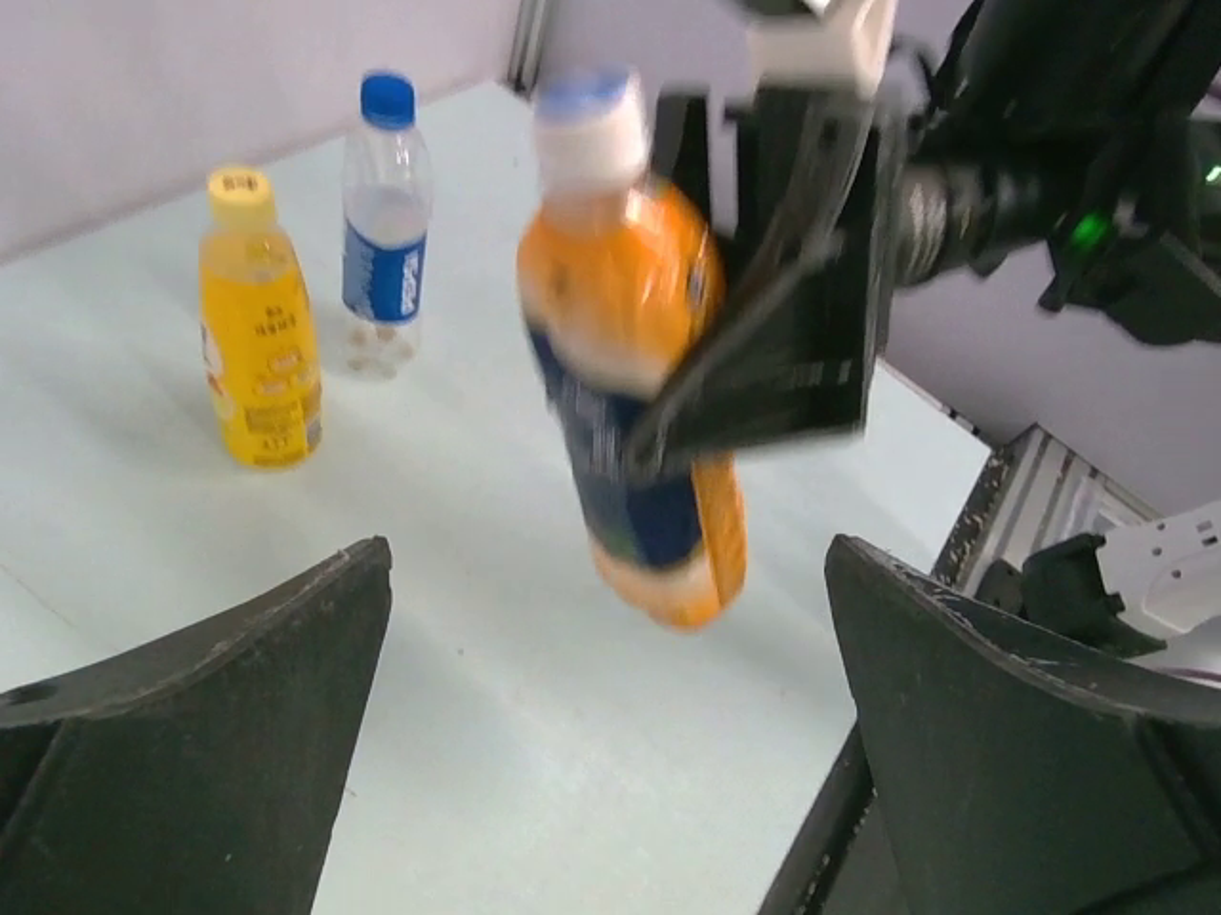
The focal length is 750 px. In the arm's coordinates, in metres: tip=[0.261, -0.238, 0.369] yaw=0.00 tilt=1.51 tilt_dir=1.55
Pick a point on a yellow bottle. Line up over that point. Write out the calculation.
Yellow bottle: pixel (260, 344)
Where the gripper would land: (446, 843)
Offset right in the image: about -0.148 m
Offset up in the image: about 0.231 m
Image right, in the arm's axes = (cos(yaw), sin(yaw)) = (cos(0.00), sin(0.00)) = (1.000, 0.000)
Image up, in the arm's axes = (-sin(yaw), cos(yaw)) = (0.000, 1.000)
Move = offset right * image right + offset up * image up = -0.148 * (1.000, 0.000) + 0.231 * (0.000, 1.000) = (-0.148, 0.231) m
Target = tip + move = (0.261, -0.238) + (-0.148, 0.231) = (0.113, -0.007) m
Length of the move = sqrt((-0.148)^2 + 0.231^2) = 0.274 m
Lined up before moving (within 0.02 m)? 0.274 >= 0.02, so no
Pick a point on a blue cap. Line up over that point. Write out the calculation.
Blue cap: pixel (388, 94)
Where the gripper would land: (446, 843)
Offset right in the image: about -0.100 m
Offset up in the image: about 0.343 m
Image right, in the arm's axes = (cos(yaw), sin(yaw)) = (cos(0.00), sin(0.00)) = (1.000, 0.000)
Image up, in the arm's axes = (-sin(yaw), cos(yaw)) = (0.000, 1.000)
Move = offset right * image right + offset up * image up = -0.100 * (1.000, 0.000) + 0.343 * (0.000, 1.000) = (-0.100, 0.343) m
Target = tip + move = (0.261, -0.238) + (-0.100, 0.343) = (0.161, 0.105) m
Length of the move = sqrt((-0.100)^2 + 0.343^2) = 0.357 m
Lined up before moving (within 0.02 m)? 0.357 >= 0.02, so no
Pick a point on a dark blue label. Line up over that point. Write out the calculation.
Dark blue label: pixel (384, 277)
Where the gripper would land: (446, 843)
Offset right in the image: about -0.095 m
Offset up in the image: about 0.325 m
Image right, in the arm's axes = (cos(yaw), sin(yaw)) = (cos(0.00), sin(0.00)) = (1.000, 0.000)
Image up, in the arm's axes = (-sin(yaw), cos(yaw)) = (0.000, 1.000)
Move = offset right * image right + offset up * image up = -0.095 * (1.000, 0.000) + 0.325 * (0.000, 1.000) = (-0.095, 0.325) m
Target = tip + move = (0.261, -0.238) + (-0.095, 0.325) = (0.166, 0.087) m
Length of the move = sqrt((-0.095)^2 + 0.325^2) = 0.339 m
Lined up before moving (within 0.02 m)? 0.339 >= 0.02, so no
